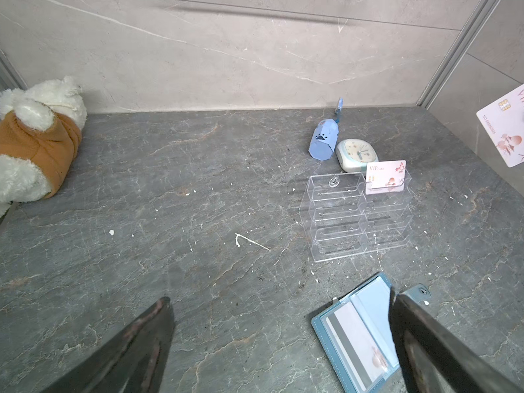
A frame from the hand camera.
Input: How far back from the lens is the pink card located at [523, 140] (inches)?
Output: 10.9 inches.
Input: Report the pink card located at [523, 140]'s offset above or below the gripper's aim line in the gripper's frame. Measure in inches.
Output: Up 0.5 inches.
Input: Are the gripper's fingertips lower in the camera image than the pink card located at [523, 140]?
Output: Yes.
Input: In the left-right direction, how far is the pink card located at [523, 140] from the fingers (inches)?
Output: Right 12.1 inches.
